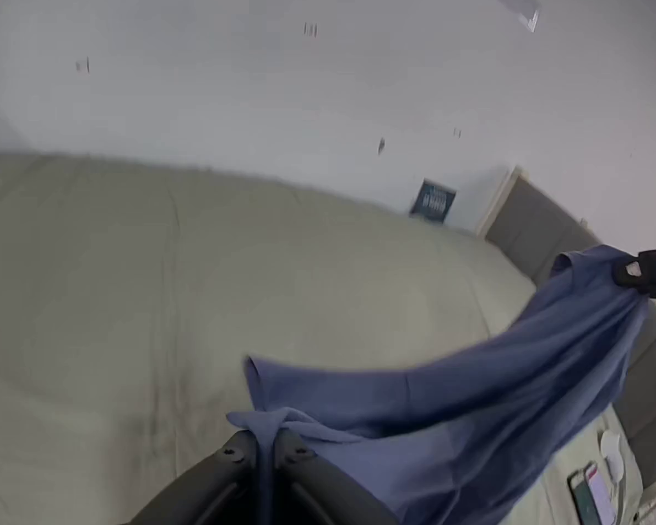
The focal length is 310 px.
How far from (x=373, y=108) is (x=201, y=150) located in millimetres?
558

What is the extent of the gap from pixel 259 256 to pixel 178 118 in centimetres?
57.2

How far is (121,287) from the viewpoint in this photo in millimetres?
378

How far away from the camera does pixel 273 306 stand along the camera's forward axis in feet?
1.53

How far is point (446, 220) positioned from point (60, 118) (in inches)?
57.45

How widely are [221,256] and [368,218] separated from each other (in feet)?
1.68

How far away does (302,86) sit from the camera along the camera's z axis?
33.62 inches

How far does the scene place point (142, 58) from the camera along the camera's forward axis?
66.6 cm

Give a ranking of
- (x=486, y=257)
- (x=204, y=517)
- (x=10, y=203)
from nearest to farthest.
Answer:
1. (x=204, y=517)
2. (x=10, y=203)
3. (x=486, y=257)

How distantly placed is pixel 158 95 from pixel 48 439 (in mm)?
898

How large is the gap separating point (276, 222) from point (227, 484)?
2.136ft

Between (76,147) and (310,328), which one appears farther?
(76,147)

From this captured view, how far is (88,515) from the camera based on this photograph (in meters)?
0.15

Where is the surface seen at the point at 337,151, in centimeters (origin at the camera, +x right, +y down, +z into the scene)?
(4.1, -36.5, 100.4)

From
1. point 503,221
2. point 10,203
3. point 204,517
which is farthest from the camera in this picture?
point 503,221

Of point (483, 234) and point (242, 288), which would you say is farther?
point (483, 234)

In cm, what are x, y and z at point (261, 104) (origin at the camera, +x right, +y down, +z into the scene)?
(-17.7, -47.5, 85.2)

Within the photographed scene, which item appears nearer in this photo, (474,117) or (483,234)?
(474,117)

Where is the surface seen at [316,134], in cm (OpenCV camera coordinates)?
(-2.3, -40.7, 95.3)

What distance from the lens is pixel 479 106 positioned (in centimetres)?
102.0

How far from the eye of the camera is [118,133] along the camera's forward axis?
0.75m

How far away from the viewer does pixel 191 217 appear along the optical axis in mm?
589

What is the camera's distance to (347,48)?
819 millimetres
